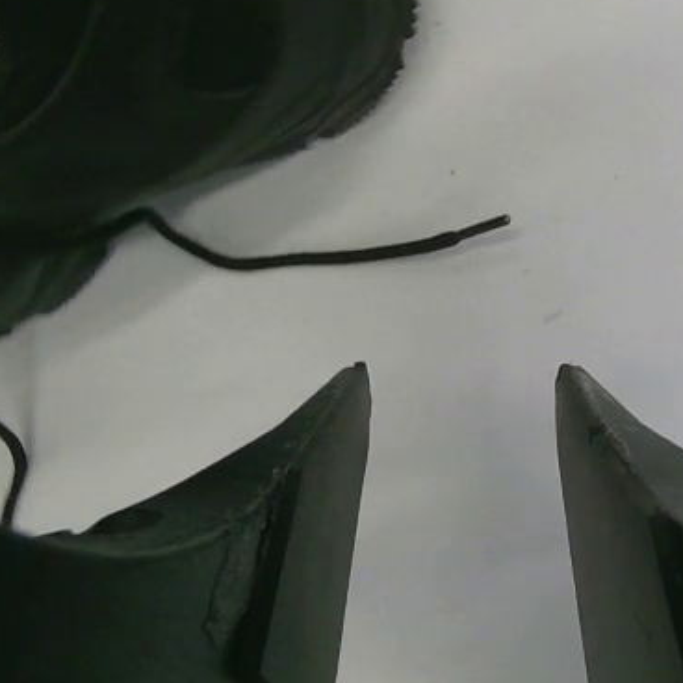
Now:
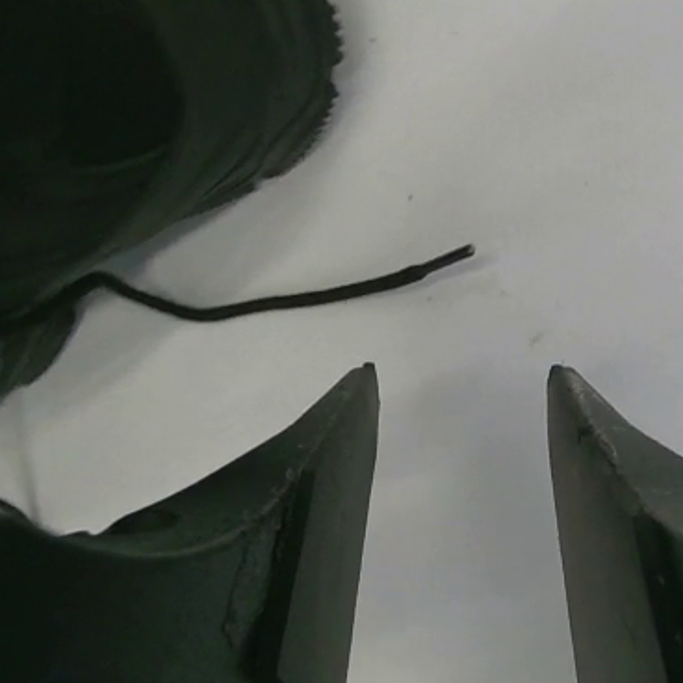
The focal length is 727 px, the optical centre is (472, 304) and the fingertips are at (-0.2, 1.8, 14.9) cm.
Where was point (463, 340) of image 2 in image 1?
[483, 312]
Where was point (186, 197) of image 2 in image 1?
[256, 140]
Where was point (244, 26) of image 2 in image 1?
out of view
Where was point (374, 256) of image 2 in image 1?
[411, 223]
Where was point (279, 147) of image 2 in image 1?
[345, 107]
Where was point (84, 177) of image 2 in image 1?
[185, 100]
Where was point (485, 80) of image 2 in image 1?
[538, 72]
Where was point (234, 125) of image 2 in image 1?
[317, 77]
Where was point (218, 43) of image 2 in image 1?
out of view
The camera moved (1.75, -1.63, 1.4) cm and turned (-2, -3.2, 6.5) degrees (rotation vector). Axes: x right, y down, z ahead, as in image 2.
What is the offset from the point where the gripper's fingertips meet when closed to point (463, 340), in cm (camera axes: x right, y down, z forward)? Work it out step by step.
Match in image 1: (483, 312)
Lens distortion: small
Corrected for the turn = (483, 312) rotated by (2, 3.2, -6.5) degrees = (523, 283)
Parallax in x = 523 - 463 = 60 px
Pixels from centre = 523 - 472 = 51 px
Depth = (focal length · move right - pixels from centre · move ahead) / parallax = (727 · 1.75 - 51 · 1.4) / 60 = (1272.25 - 71.4) / 60 = 1200.85 / 60 = 20.0 cm
Right of the camera = (x - centre x) · depth / focal length = (463 - 472) · 20.0 / 727 = -0.2 cm
Down from the camera = (y - centre y) · depth / focal length = (340 - 304) · 20.0 / 727 = 1.0 cm
Offset = (right, down, depth) - fingertips = (-0.2, 1.0, 20.0) - (-0.2, 1.8, 14.9) = (0.0, -0.8, 5.1) cm
Between the fingers? no
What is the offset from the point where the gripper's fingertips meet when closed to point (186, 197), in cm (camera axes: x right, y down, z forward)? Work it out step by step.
Match in image 1: (256, 140)
Lens distortion: small
Corrected for the turn = (256, 140) rotated by (2, 3.2, -6.5) degrees = (280, 139)
Parallax in x = 280 - 186 = 94 px
Pixels from centre = 280 - 472 = -192 px
Depth = (focal length · move right - pixels from centre · move ahead) / parallax = (727 · 1.75 - (-192) · 1.4) / 94 = (1272.25 - (-268.8)) / 94 = 1541.05 / 94 = 16.4 cm
Right of the camera = (x - centre x) · depth / focal length = (186 - 472) · 16.4 / 727 = -6.5 cm
Down from the camera = (y - centre y) · depth / focal length = (197 - 304) · 16.4 / 727 = -2.4 cm
Offset = (right, down, depth) - fingertips = (-6.5, -2.4, 16.4) - (-0.2, 1.8, 14.9) = (-6.3, -4.2, 1.5) cm
Between the fingers? no
